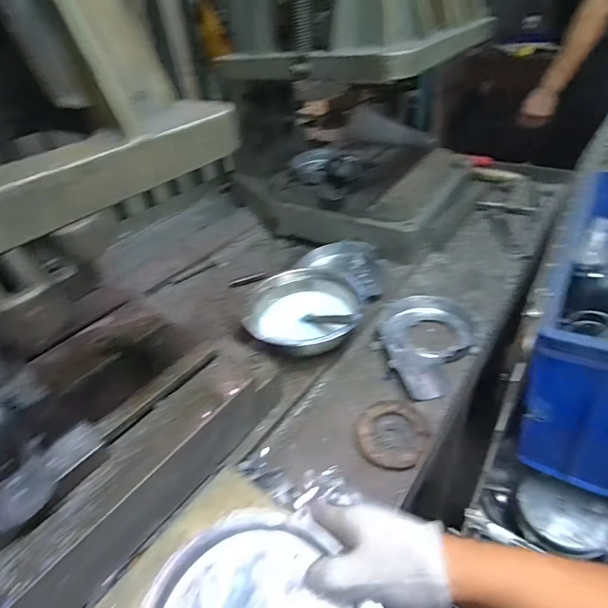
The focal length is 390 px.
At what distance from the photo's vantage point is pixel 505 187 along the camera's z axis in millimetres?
1041

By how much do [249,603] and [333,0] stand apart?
73.4 centimetres

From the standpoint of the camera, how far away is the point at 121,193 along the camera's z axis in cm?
28.4

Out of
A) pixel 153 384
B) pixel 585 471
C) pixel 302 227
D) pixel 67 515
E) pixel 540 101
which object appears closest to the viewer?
pixel 67 515

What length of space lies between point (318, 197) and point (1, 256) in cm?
64.6

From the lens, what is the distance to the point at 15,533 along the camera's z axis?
341 mm

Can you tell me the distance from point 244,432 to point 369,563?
0.26 m

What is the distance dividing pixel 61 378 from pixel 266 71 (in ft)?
1.92

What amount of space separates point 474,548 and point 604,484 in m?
0.43

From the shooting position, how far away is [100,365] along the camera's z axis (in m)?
0.50

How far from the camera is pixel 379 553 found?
0.838 ft

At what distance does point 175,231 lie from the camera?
3.307 ft

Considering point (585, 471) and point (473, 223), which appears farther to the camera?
point (473, 223)

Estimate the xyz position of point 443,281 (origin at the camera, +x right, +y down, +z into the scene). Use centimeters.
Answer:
(27.0, -4.3, 74.8)

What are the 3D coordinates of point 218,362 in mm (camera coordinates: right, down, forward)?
(-113, 78, 514)

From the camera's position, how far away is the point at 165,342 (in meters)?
0.56

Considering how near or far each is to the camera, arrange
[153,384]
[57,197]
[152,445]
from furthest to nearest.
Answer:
[153,384]
[152,445]
[57,197]

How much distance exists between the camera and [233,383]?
0.48 metres

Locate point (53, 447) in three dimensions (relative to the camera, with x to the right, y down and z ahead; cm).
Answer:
(-24.9, 14.2, 38.3)

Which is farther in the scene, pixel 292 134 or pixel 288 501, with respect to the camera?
pixel 292 134

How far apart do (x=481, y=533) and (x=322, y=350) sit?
15.43 inches

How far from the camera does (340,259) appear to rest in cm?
80.2

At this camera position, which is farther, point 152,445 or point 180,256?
point 180,256
